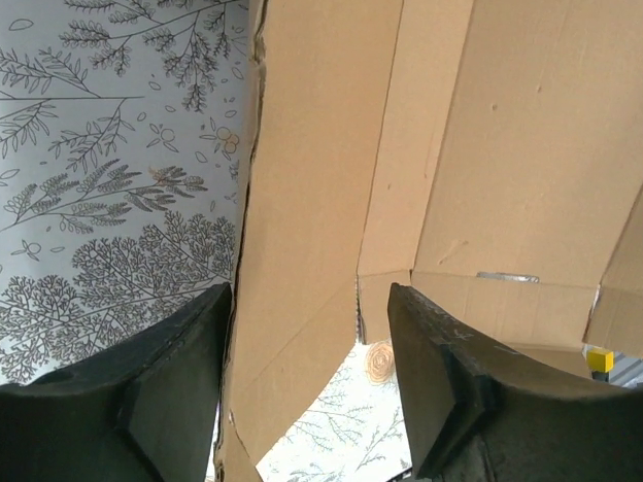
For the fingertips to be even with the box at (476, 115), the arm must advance 20.3 cm.
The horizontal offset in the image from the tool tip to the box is 11.7 cm right.
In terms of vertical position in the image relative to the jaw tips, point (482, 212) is further up.
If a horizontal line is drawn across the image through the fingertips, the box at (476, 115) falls above it.
